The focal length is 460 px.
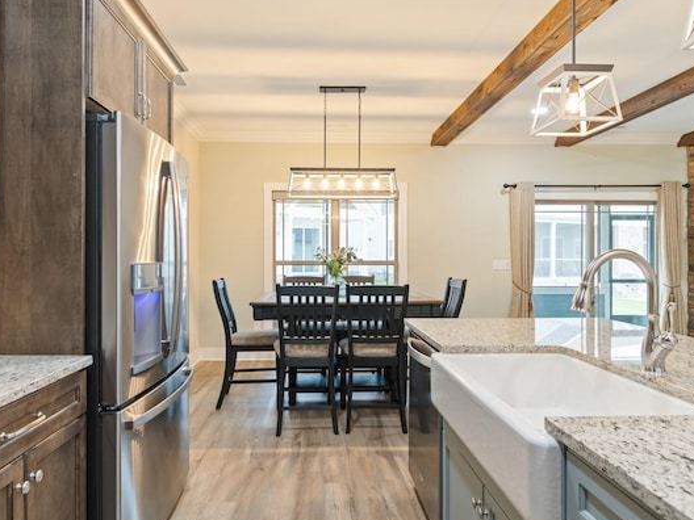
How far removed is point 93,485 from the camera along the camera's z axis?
1611 millimetres

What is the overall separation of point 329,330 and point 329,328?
21mm

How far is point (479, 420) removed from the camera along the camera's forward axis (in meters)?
1.23

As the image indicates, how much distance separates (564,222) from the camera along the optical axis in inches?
222

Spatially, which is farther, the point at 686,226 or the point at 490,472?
the point at 686,226

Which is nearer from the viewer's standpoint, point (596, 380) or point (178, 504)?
point (596, 380)

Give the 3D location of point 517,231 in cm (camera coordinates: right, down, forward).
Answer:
(198, -33, 546)

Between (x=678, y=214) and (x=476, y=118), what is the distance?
304 cm

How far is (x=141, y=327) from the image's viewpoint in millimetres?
1767

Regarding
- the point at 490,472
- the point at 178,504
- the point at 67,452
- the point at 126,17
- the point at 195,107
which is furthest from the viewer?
the point at 195,107

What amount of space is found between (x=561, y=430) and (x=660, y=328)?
677mm

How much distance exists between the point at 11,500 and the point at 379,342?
2445 millimetres

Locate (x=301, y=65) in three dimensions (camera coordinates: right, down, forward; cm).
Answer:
(-35, -148, 344)

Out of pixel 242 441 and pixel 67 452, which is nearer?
pixel 67 452

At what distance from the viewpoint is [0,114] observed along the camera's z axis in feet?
5.14

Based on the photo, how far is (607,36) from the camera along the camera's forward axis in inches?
120

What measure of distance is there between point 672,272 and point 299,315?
4650 millimetres

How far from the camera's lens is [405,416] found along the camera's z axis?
342 cm

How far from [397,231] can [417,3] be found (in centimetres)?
310

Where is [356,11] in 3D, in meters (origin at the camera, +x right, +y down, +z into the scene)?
(0.06, -1.48, 2.71)

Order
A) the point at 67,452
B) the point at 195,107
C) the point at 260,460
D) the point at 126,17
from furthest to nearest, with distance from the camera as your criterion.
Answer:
the point at 195,107
the point at 260,460
the point at 126,17
the point at 67,452

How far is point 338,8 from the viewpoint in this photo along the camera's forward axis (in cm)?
267

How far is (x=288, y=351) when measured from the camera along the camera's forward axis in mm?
3298
